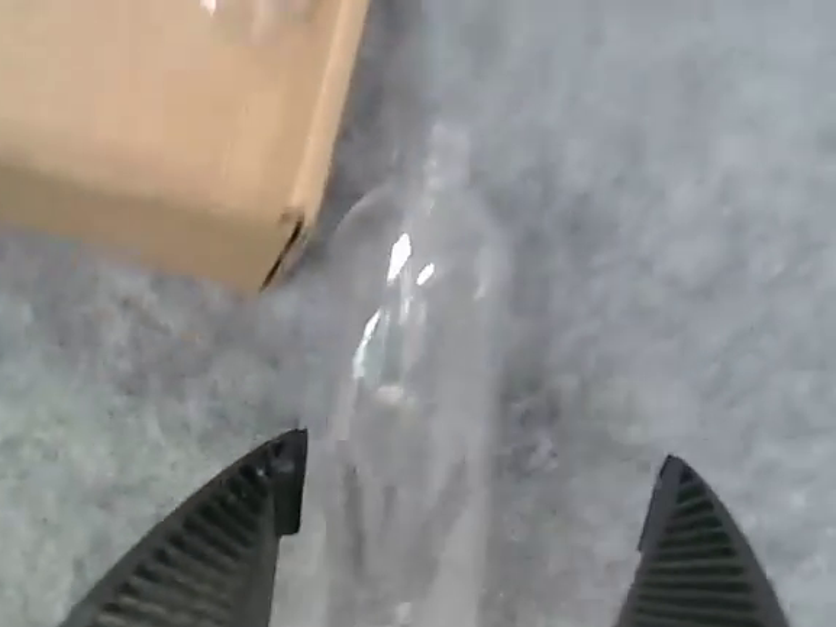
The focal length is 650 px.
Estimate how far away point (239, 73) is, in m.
0.17
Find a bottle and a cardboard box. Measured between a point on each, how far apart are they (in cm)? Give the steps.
Bottle: pixel (380, 582), depth ≈ 16.0 cm
Cardboard box: pixel (151, 136), depth ≈ 15.8 cm
Gap across the image ≈ 12.2 cm
Depth gap = 16.0 - 15.8 = 0.2 cm
Distance = √(gap across the image² + depth gap²) = √(12.2² + 0.2²) = 12.2 cm
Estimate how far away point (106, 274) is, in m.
0.15
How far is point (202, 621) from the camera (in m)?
0.09
